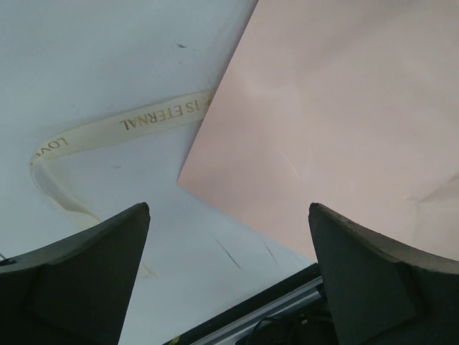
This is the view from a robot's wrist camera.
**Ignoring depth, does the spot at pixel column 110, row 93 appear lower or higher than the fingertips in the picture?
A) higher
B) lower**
A) higher

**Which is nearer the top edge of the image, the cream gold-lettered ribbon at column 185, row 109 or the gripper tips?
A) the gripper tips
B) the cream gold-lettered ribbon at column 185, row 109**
B) the cream gold-lettered ribbon at column 185, row 109

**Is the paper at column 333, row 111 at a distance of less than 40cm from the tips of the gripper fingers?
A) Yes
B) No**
A) Yes

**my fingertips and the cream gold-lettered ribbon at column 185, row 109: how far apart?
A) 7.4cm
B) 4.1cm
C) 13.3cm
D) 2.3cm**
C) 13.3cm

